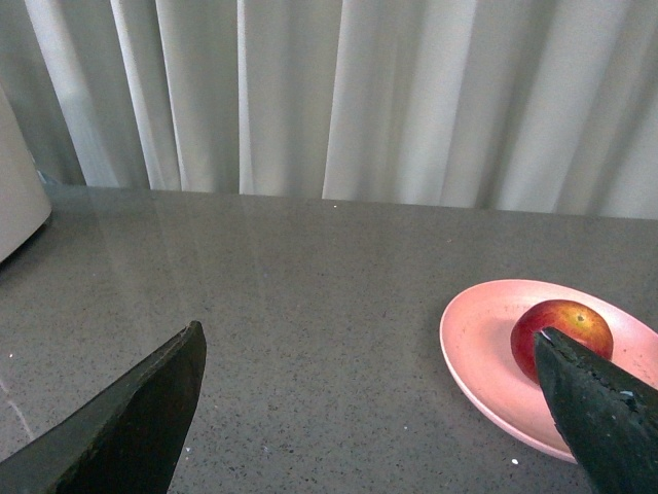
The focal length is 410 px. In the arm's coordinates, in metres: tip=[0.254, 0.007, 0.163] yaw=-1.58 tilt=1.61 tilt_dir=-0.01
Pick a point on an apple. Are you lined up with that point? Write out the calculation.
Apple: pixel (579, 321)
Where the gripper would land, going straight down: below the image
Error right in the image: about 0.214 m
Error up in the image: about 0.204 m
Image right, in the arm's axes = (cos(yaw), sin(yaw)) = (cos(-1.58), sin(-1.58)) = (-0.009, -1.000)
Image up, in the arm's axes = (-sin(yaw), cos(yaw)) = (1.000, -0.009)
Move = error right * image right + error up * image up = 0.214 * (-0.009, -1.000) + 0.204 * (1.000, -0.009) = (0.202, -0.216) m
New position = tip + move = (0.254, 0.007) + (0.202, -0.216) = (0.456, -0.209) m
Distance to move = sqrt(0.202^2 + (-0.216)^2) = 0.296 m
Lined up (within 0.02 m)? 0.296 >= 0.02, so no
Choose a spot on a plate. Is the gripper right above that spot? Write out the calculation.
Plate: pixel (478, 319)
Where the gripper would land, going straight down: below the image
Error right in the image: about 0.165 m
Error up in the image: about 0.289 m
Image right, in the arm's axes = (cos(yaw), sin(yaw)) = (cos(-1.58), sin(-1.58)) = (-0.009, -1.000)
Image up, in the arm's axes = (-sin(yaw), cos(yaw)) = (1.000, -0.009)
Move = error right * image right + error up * image up = 0.165 * (-0.009, -1.000) + 0.289 * (1.000, -0.009) = (0.288, -0.168) m
New position = tip + move = (0.254, 0.007) + (0.288, -0.168) = (0.542, -0.161) m
Distance to move = sqrt(0.288^2 + (-0.168)^2) = 0.333 m
Lined up (within 0.02 m)? 0.333 >= 0.02, so no
